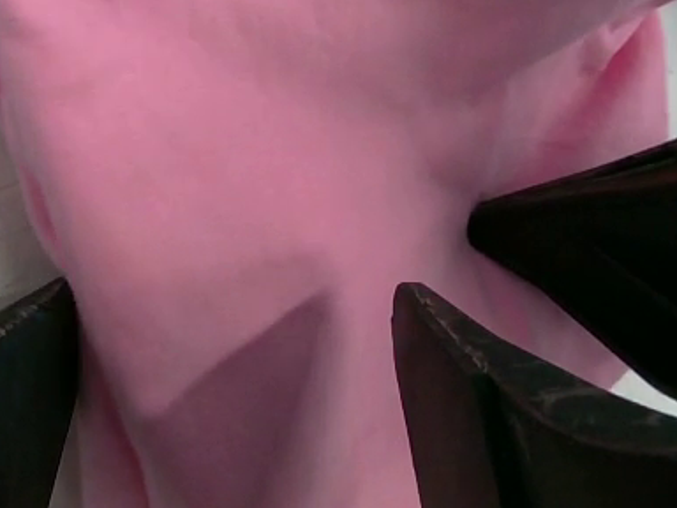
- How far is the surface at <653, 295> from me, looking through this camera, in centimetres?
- 19.9 cm
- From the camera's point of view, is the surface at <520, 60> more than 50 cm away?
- no
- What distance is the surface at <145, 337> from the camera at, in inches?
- 5.3 in
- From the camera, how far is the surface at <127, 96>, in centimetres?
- 12.9 cm
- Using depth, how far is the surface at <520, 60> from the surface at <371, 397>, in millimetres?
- 113 mm
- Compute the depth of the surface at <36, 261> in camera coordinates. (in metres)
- 0.141 m
